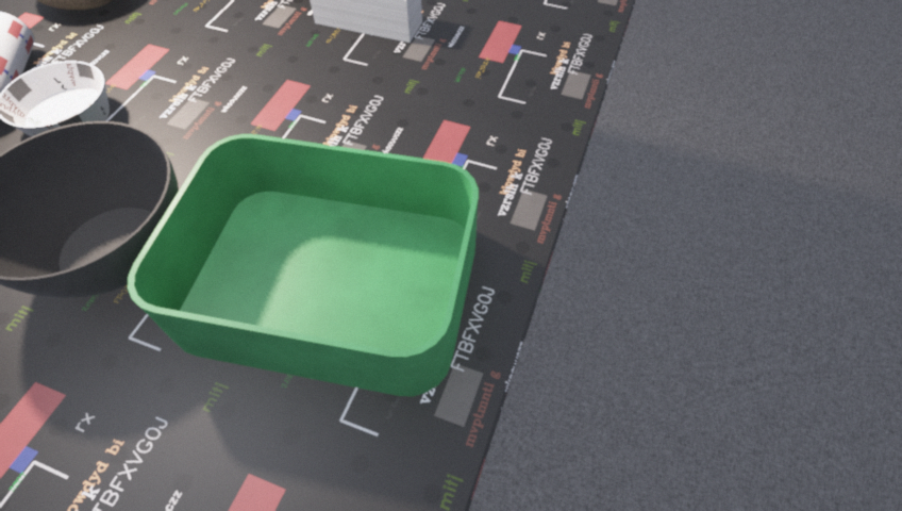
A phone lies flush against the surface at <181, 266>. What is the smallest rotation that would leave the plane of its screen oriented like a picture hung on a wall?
Approx. 0 deg
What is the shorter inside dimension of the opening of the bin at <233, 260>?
Approx. 17.1 cm
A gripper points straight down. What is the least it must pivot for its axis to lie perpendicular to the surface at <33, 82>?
Approx. 72 deg
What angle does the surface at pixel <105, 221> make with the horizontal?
Approx. 0 deg
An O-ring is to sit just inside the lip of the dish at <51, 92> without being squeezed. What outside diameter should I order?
Approx. 10.2 cm
